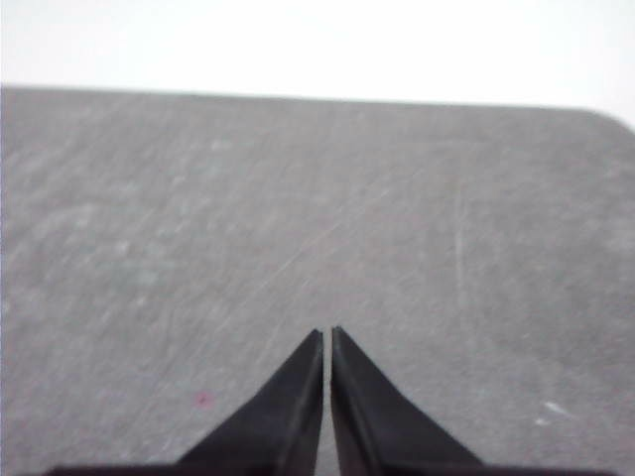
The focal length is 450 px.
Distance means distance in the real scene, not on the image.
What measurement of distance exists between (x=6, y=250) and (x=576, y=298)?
1.418ft

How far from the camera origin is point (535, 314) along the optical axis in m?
0.310

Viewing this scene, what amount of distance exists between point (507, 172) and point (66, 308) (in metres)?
0.438

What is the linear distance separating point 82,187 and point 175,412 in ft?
0.945

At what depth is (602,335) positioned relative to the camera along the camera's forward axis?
0.296 m

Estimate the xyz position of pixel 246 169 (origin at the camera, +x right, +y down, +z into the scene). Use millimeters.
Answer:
(-86, -73, 485)

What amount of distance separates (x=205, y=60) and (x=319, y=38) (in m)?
0.173

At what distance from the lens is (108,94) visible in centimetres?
67.4

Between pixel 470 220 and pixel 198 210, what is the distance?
248 mm

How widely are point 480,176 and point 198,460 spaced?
0.471 meters

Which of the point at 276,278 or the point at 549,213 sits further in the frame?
the point at 549,213

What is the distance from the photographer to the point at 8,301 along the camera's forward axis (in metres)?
0.304

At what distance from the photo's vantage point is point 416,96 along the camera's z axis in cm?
67.9

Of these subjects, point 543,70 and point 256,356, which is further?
point 543,70

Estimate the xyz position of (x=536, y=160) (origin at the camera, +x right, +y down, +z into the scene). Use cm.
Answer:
(24.5, -8.9, 52.6)

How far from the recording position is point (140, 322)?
0.292 m

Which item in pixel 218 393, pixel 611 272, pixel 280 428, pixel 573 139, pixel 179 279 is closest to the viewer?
pixel 280 428

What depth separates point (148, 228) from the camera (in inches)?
15.09

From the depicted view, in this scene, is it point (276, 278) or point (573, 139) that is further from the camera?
point (573, 139)

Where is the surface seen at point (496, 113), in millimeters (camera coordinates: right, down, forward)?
(249, -180, 659)

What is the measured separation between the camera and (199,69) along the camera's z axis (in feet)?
2.215

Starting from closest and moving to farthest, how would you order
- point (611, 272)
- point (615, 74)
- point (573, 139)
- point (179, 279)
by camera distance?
point (179, 279) < point (611, 272) < point (573, 139) < point (615, 74)

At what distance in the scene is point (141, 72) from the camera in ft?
2.240
